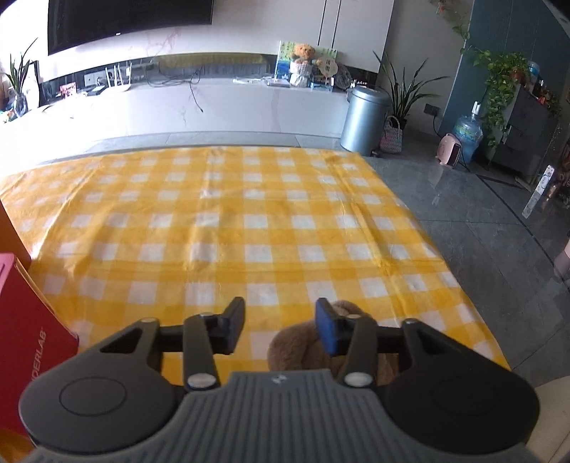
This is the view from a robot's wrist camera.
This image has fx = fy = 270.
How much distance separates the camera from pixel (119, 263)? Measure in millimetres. 265 millimetres
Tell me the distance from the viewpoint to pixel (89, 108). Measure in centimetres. 120.0 centimetres
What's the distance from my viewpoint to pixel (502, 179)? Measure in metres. 1.920 metres
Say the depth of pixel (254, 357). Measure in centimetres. 21.7 centimetres
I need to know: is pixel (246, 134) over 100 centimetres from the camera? Yes
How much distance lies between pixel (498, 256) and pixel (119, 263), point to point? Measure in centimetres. 152.0 centimetres
